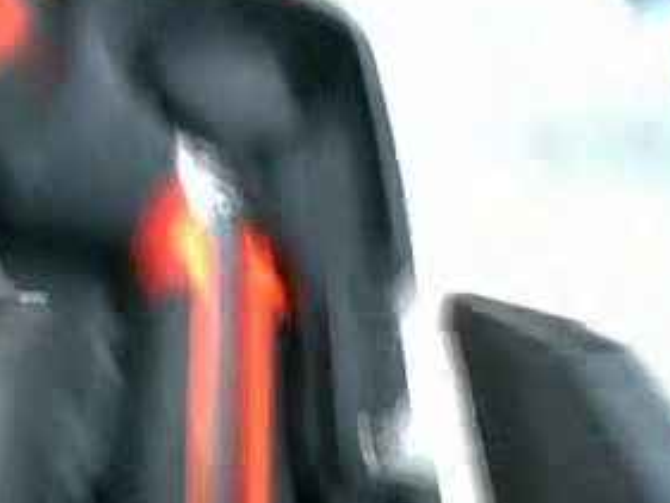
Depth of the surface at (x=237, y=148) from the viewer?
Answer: 0.211 m
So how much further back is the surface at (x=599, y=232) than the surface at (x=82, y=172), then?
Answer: 0.060 m
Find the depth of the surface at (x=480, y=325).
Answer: 0.097 m
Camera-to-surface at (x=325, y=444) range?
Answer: 0.167 m
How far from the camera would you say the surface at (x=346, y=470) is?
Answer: 0.164 m
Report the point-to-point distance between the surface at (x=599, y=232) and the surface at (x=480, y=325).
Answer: 0.161 m
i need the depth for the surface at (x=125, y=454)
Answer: 0.153 m
